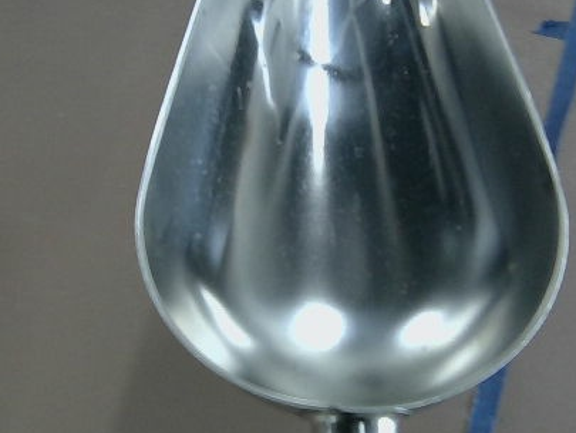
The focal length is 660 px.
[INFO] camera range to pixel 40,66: 36cm
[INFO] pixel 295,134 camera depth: 17cm
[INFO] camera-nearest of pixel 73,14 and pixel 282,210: pixel 282,210
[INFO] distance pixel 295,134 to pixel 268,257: 3cm
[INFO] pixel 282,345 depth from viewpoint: 15cm
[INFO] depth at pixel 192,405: 29cm
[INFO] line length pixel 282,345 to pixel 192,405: 16cm
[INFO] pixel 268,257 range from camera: 16cm
